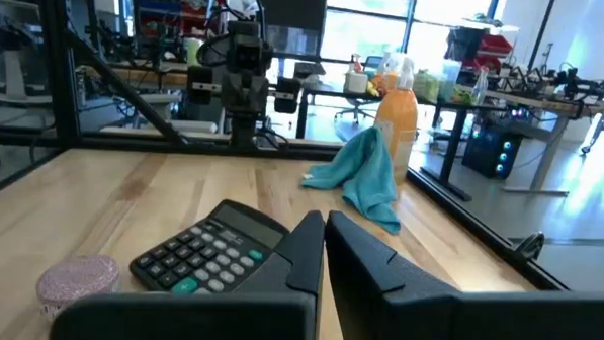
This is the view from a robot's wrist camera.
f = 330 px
spatial distance the cloth at (360, 175) to the spot at (162, 259) (cm): 36.9
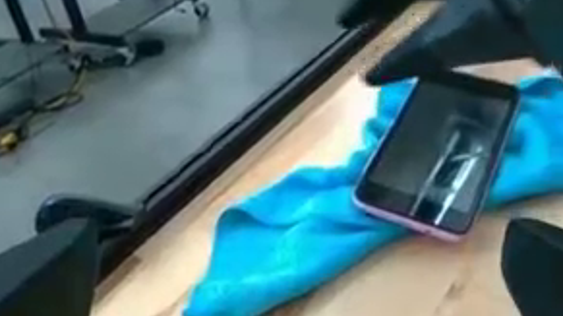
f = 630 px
spatial distance the spot at (362, 126) to the cloth at (281, 237) (cm): 15.5
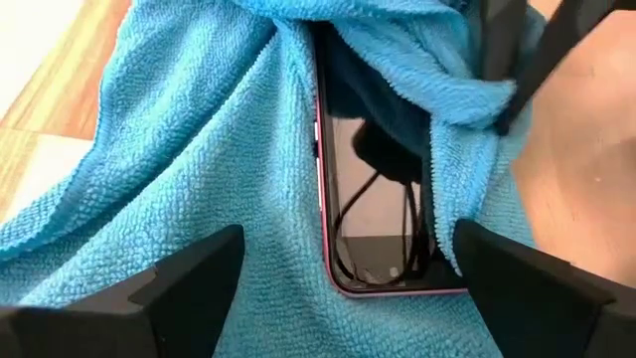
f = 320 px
spatial distance the spot at (336, 134) to the phone at (373, 219) (cm): 3.6
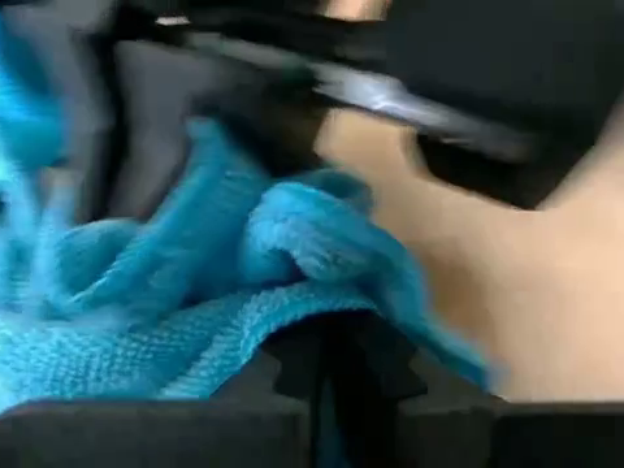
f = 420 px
spatial distance the spot at (234, 138) to the cloth at (128, 339) (cm): 5.9
